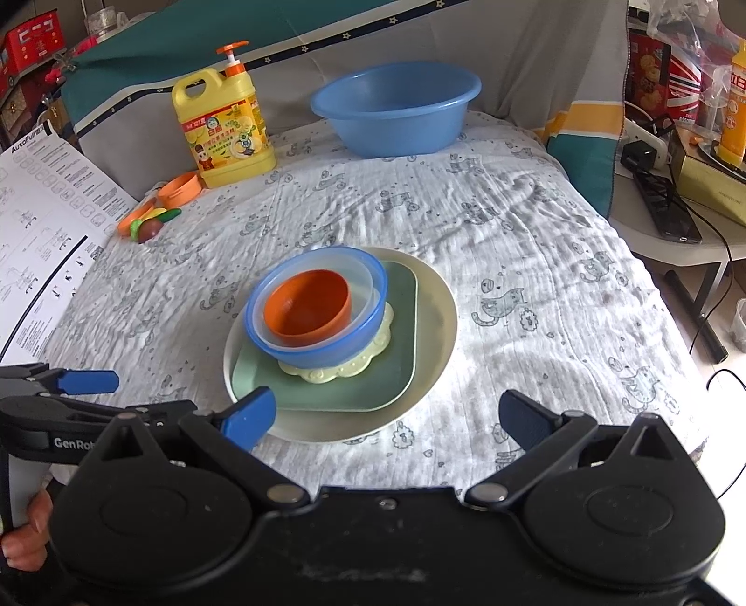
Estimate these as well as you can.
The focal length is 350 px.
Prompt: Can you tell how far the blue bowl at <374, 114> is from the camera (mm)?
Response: ~401 millimeters

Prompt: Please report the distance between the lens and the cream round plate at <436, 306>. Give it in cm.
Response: ~26.5 centimeters

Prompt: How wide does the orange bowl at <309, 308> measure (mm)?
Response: ~64 millimeters

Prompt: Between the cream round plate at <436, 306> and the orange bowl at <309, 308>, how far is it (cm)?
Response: ~9.7 centimeters

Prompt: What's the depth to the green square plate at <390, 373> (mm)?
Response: ~226 millimeters

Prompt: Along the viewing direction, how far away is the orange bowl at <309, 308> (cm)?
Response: ~25.5 centimeters

